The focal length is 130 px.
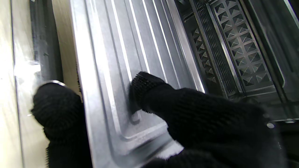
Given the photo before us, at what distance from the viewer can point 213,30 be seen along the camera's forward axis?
11.05 inches

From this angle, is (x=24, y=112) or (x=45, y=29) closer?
(x=24, y=112)

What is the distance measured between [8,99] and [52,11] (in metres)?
0.106

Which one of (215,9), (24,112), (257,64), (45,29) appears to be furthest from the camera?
(215,9)

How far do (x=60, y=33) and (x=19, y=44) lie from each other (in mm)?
42

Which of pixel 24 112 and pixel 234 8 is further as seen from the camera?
pixel 234 8

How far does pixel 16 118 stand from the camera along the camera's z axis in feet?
0.330

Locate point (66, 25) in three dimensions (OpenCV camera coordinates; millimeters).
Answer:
(-93, -70, 152)

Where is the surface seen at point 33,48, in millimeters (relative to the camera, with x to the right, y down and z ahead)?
(-107, -34, 122)

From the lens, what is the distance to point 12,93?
0.103m

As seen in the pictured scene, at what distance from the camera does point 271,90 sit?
0.219m

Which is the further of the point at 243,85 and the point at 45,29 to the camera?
the point at 243,85

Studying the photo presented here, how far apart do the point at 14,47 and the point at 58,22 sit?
0.178ft

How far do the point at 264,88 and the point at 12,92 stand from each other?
0.348 meters

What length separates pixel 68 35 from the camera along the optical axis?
0.491 ft

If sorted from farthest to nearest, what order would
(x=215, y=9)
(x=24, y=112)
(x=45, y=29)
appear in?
(x=215, y=9)
(x=45, y=29)
(x=24, y=112)

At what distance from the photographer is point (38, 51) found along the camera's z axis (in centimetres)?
12.4

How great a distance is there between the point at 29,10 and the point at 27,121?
0.363 feet

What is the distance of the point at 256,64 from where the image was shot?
234mm

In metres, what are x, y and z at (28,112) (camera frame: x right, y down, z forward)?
(-0.098, 0.025, 0.107)

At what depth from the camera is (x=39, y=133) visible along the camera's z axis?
0.355 ft

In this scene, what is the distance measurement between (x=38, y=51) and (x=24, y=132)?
7.6 centimetres

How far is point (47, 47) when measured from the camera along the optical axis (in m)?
0.130
